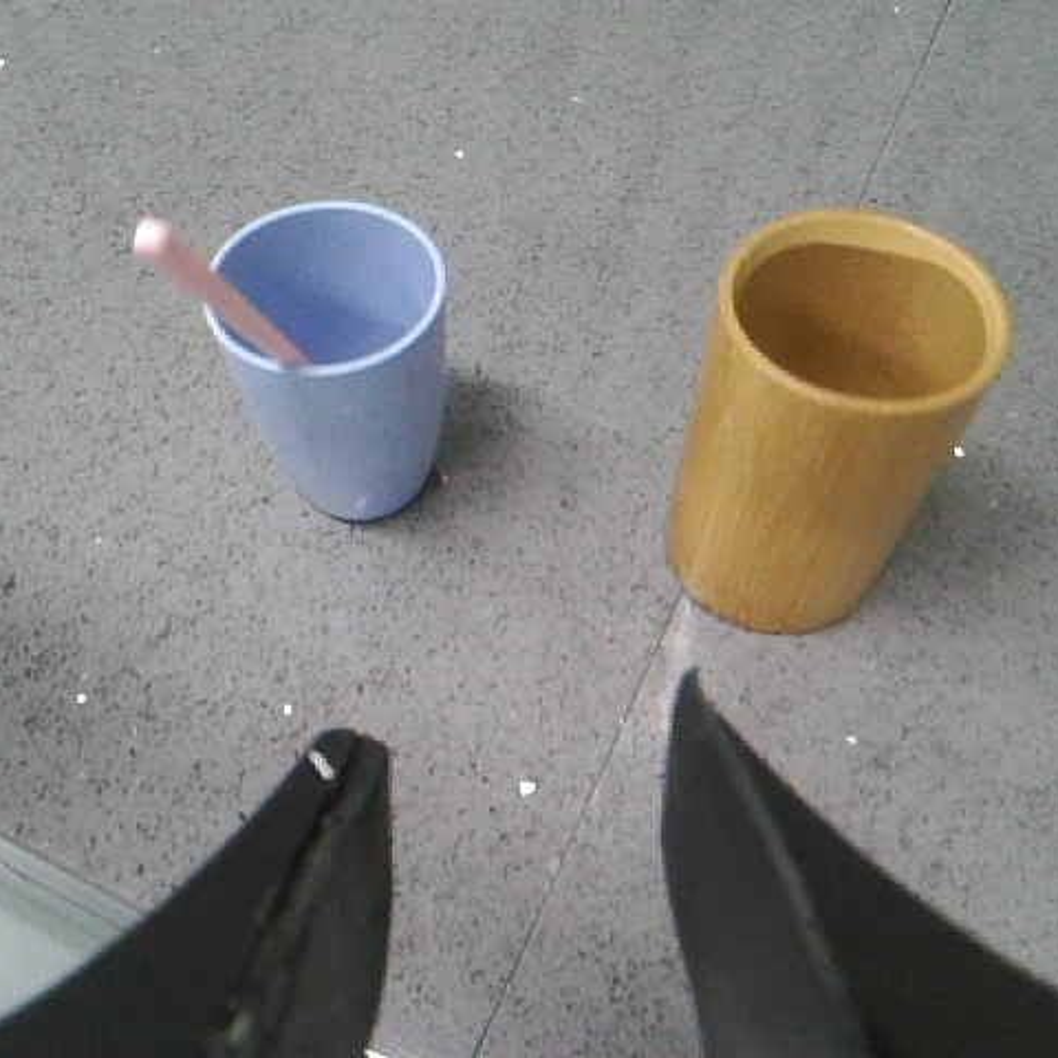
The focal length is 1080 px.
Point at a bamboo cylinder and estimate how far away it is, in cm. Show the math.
Location: (862, 329)
Edge pixels: (716, 612), (910, 223)
Span in pixels = √((910 - 716)² + (612 - 223)²) = 435 px
Real span ≈ 14.7 cm
Depth = focal length × real span / span in pixels = 1080 × 14.7 / 435 = 36.5 cm
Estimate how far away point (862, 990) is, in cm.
6.6
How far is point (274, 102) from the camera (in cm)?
57.9
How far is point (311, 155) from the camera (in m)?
0.555
